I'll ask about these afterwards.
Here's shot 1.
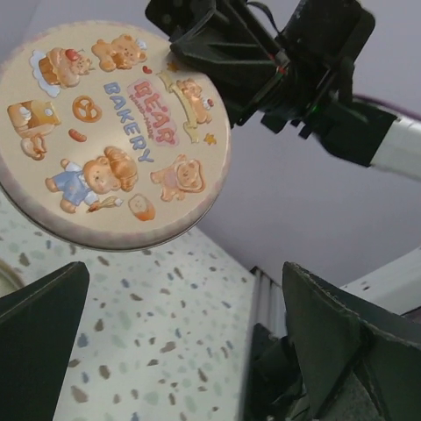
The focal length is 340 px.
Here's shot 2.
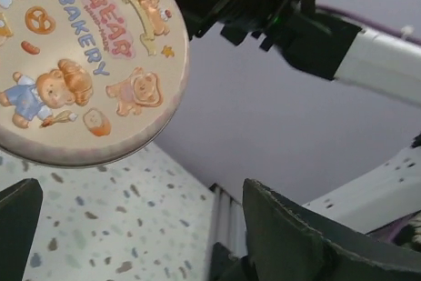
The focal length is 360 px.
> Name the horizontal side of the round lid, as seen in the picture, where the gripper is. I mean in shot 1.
right
